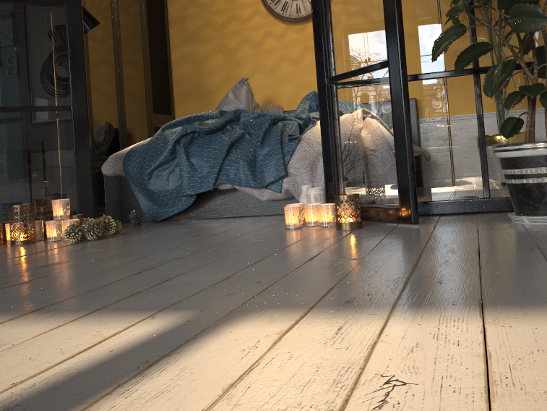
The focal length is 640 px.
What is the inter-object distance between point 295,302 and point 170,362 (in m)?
0.39

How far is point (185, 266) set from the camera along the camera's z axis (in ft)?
6.37

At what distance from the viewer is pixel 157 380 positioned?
896 millimetres

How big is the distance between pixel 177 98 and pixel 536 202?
440cm

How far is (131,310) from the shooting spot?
4.50ft

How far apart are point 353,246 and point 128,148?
229cm

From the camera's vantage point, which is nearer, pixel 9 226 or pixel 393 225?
pixel 393 225

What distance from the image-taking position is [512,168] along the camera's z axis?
7.61ft

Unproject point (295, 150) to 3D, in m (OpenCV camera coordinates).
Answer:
(0.12, -0.30, 3.47)

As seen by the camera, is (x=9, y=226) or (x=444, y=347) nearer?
(x=444, y=347)

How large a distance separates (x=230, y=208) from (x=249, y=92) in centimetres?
157

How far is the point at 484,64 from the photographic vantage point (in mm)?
2778

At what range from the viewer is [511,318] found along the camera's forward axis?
106 cm

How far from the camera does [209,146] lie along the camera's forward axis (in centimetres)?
370

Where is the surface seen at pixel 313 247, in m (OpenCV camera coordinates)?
(0.13, 0.14, 2.16)

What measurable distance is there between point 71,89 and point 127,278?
186cm

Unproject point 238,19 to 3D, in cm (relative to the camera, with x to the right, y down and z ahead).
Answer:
(-33, -174, 588)

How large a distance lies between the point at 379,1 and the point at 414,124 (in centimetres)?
62

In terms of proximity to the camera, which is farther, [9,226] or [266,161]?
[266,161]

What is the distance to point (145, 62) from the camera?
5608 millimetres

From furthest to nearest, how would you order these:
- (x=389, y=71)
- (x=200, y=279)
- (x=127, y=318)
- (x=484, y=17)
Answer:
(x=484, y=17) → (x=389, y=71) → (x=200, y=279) → (x=127, y=318)

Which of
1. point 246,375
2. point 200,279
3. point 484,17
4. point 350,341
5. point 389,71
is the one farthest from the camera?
point 484,17

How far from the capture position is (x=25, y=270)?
2151mm
